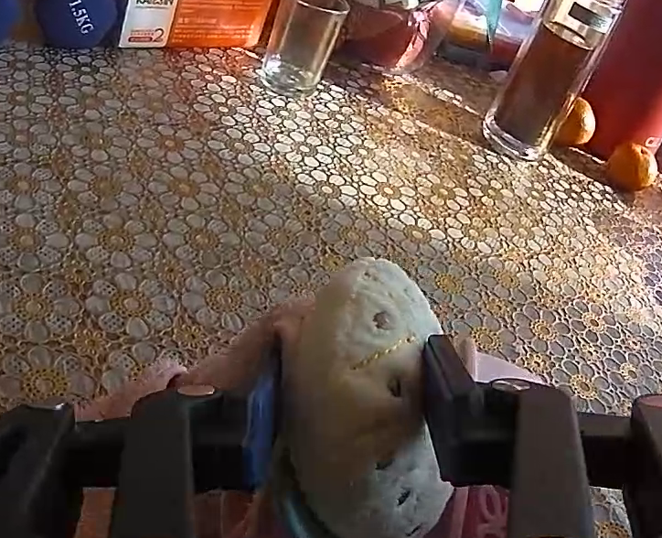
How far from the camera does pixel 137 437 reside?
0.279ft

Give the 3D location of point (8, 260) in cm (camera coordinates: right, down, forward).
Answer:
(-16.1, -0.1, 31.6)

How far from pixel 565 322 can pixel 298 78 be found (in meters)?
0.274

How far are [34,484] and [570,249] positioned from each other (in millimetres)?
481

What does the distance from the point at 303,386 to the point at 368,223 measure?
0.315 m

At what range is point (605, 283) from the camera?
0.481 m

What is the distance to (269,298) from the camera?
362 millimetres

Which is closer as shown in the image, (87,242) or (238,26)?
(87,242)

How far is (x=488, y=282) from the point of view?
17.18 inches

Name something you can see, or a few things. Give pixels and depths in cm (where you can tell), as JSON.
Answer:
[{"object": "pale yellow pineapple plush", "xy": [363, 407], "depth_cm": 12.8}, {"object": "empty glass", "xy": [300, 37]}, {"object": "red bottle", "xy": [661, 40], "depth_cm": 57.4}, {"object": "tea jar", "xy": [547, 68], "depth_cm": 53.4}]

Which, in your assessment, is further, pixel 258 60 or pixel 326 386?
pixel 258 60

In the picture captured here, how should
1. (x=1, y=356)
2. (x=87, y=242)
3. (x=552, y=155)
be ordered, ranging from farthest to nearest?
1. (x=552, y=155)
2. (x=87, y=242)
3. (x=1, y=356)

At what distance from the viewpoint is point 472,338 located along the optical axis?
391mm

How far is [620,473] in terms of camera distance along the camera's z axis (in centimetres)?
9.2

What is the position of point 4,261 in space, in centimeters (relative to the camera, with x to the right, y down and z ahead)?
(-16.3, -0.1, 31.5)

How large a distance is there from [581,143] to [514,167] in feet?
0.338

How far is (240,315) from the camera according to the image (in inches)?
13.63

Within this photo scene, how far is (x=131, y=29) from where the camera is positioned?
0.485 metres
